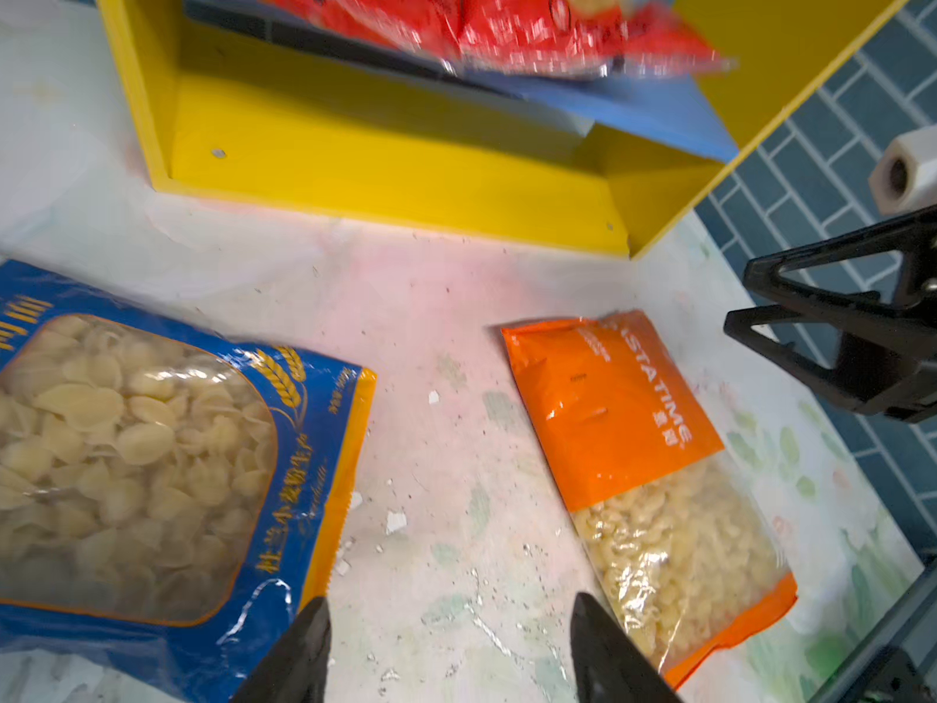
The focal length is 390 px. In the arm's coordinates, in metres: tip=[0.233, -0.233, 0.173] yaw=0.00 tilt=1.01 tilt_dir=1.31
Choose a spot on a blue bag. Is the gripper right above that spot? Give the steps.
Blue bag: pixel (82, 456)
Spot straight below the gripper: (332, 612)
Offset right in the image ≈ -0.129 m
Offset up in the image ≈ 0.062 m
Image right, in the arm's axes = (cos(yaw), sin(yaw)) = (cos(0.00), sin(0.00)) = (1.000, 0.000)
Image up, in the arm's axes = (-sin(yaw), cos(yaw)) = (0.000, 1.000)
Move = offset right × image right + offset up × image up = -0.129 × (1.000, 0.000) + 0.062 × (0.000, 1.000) = (-0.129, 0.062) m
Goal = tip + move = (0.233, -0.233) + (-0.129, 0.062) = (0.104, -0.171) m
Length of the move = √((-0.129)² + 0.062²) = 0.143 m
Lined up (within 0.02 m)? 0.143 ≥ 0.02, so no
